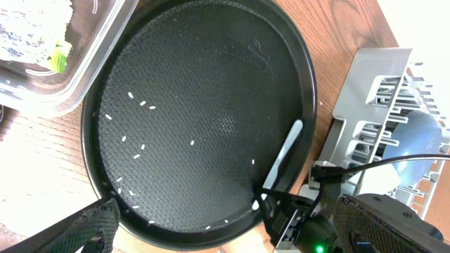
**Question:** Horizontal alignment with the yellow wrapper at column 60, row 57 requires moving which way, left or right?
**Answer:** Left

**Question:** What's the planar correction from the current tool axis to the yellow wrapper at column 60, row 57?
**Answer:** Left: 13.5 centimetres and up: 4.2 centimetres

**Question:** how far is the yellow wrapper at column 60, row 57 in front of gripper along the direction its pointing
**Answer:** 11.9 centimetres

